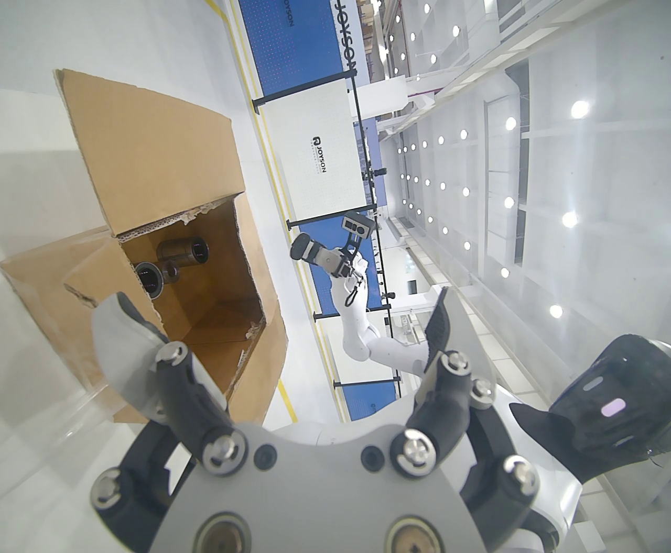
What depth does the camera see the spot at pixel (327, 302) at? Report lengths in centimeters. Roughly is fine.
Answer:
369
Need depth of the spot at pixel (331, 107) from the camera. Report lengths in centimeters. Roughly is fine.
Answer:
259
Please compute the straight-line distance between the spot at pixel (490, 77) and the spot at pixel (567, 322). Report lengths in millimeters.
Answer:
5189
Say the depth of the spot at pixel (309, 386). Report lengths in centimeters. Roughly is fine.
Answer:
329
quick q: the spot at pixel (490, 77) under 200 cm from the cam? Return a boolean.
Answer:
false
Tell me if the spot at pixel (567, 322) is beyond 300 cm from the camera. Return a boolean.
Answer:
true
